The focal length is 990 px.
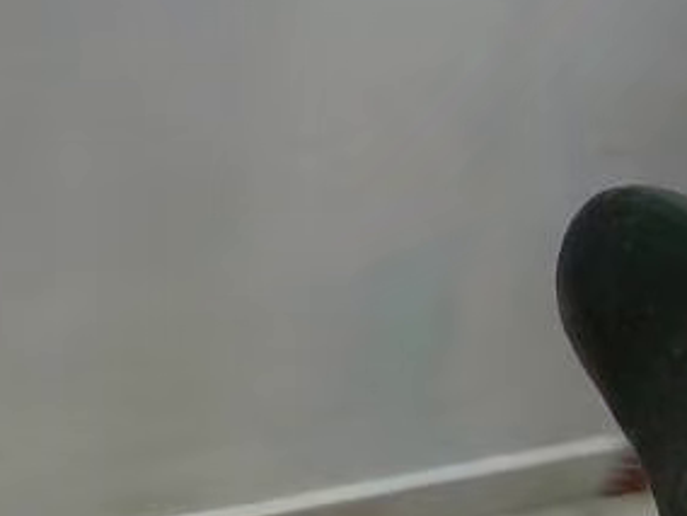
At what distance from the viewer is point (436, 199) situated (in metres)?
0.837

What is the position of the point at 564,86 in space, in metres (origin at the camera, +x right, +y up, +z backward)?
(0.179, 0.142, -0.822)

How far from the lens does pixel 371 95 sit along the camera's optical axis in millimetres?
756

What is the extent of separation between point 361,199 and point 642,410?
713 millimetres

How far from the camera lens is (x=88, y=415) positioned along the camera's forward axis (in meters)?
0.820

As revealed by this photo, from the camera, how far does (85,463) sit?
0.856m

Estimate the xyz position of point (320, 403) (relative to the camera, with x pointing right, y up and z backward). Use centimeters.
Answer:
(-2.3, -13.3, -93.4)

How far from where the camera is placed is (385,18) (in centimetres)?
73.0

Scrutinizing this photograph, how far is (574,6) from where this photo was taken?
0.783 m

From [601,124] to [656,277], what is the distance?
0.802 m

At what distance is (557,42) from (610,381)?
731 millimetres

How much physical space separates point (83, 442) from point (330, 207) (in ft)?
0.961

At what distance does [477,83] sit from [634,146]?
186 mm

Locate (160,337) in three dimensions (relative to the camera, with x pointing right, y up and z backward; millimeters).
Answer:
(-150, -65, -801)

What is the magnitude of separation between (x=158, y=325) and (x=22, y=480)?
0.629 feet

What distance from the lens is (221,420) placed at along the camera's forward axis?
894mm

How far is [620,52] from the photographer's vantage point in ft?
2.706

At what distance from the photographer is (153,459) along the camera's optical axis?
2.921 feet
